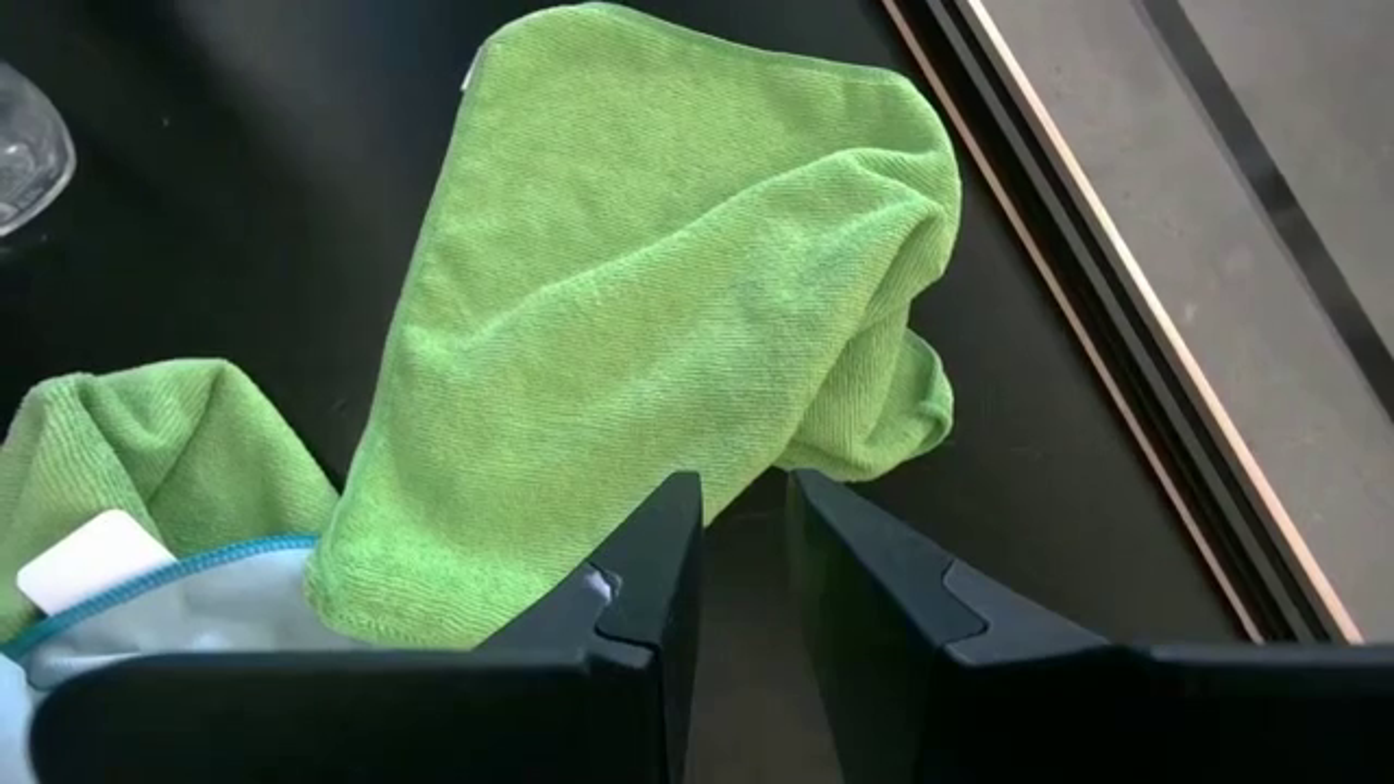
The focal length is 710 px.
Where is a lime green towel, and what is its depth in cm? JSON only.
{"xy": [685, 240], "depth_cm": 28.4}
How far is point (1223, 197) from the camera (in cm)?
133.0
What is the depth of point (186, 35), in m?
0.305
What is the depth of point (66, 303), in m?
0.280
